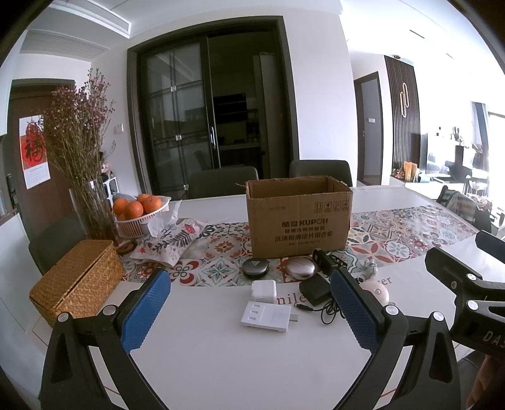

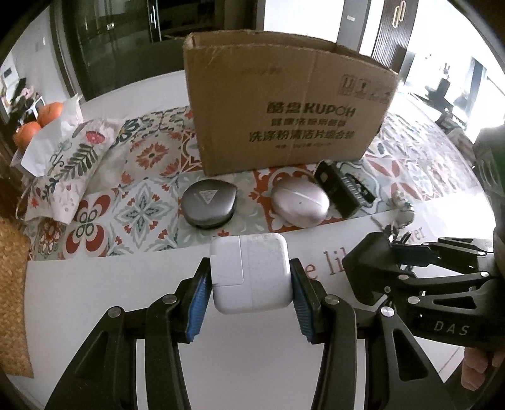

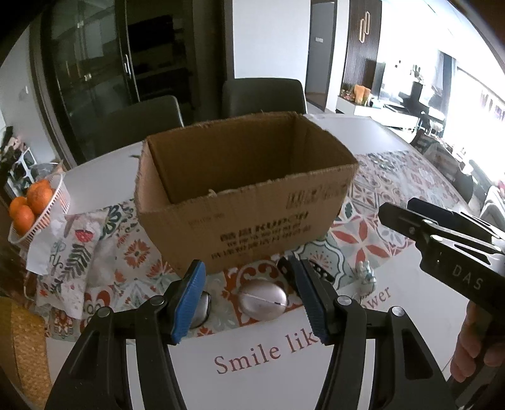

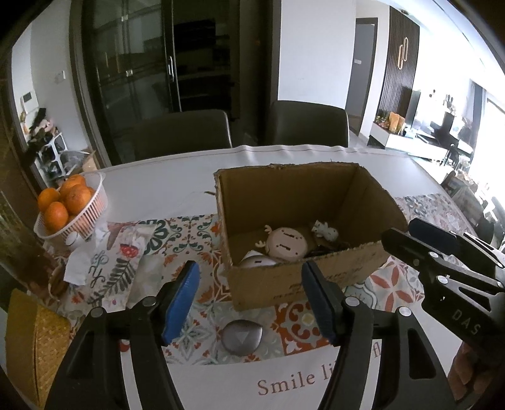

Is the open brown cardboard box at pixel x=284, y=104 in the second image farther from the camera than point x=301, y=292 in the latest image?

No

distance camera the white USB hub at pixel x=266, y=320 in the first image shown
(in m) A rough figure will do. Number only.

0.27

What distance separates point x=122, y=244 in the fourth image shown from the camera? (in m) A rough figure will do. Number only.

0.28

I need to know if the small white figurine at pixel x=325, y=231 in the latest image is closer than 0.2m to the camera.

No

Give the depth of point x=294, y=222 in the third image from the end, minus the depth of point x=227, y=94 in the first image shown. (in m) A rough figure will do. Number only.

-1.44

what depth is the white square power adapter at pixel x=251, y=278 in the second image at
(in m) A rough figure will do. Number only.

0.10

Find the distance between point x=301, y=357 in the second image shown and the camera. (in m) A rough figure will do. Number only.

0.13

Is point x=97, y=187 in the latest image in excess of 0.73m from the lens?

No

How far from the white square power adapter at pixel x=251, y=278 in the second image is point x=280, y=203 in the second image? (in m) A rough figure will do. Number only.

0.10

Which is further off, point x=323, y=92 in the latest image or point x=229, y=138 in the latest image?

point x=323, y=92 in the latest image

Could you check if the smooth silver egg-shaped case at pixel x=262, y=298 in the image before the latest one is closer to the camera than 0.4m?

Yes

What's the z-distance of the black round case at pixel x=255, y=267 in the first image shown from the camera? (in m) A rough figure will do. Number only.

0.38

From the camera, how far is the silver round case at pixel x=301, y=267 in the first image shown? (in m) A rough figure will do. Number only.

0.36

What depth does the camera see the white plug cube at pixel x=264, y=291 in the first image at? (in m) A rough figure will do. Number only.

0.31

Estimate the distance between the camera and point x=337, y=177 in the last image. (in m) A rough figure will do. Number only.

0.29

